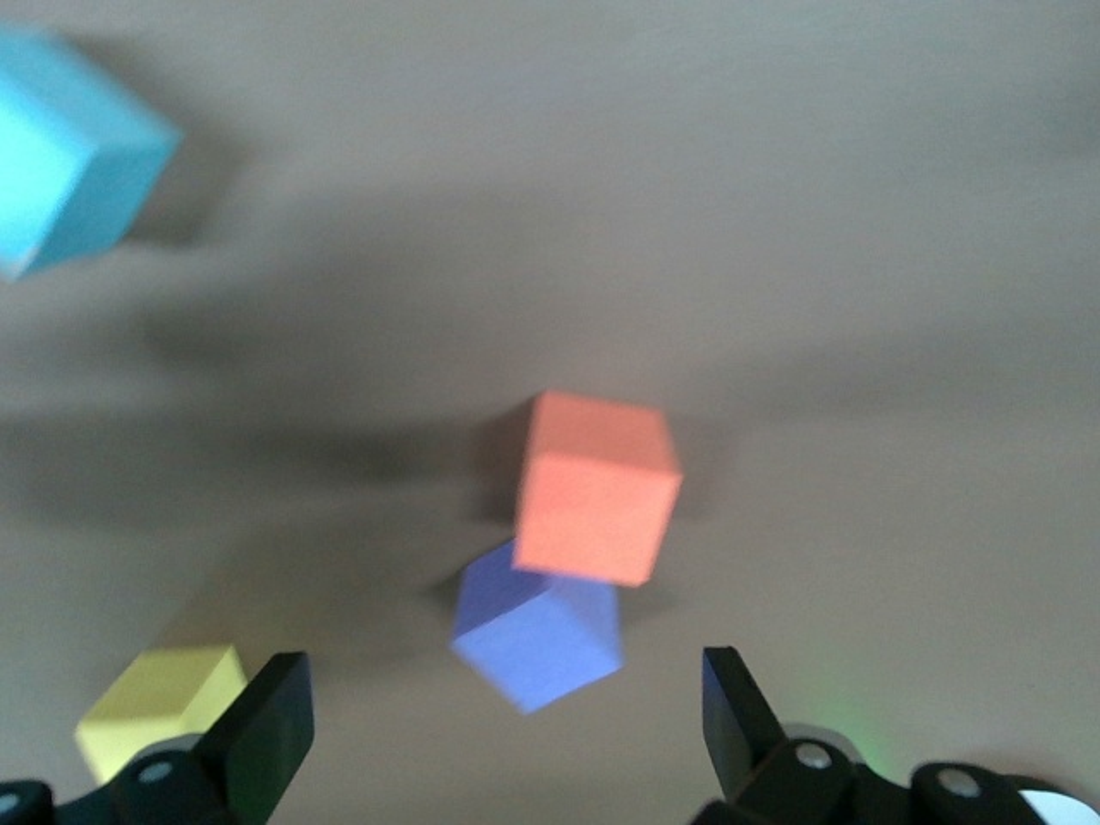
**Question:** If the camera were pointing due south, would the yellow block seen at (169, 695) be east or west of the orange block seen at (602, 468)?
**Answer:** East.

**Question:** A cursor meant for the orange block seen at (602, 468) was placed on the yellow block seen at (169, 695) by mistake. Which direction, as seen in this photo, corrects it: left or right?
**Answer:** Right.

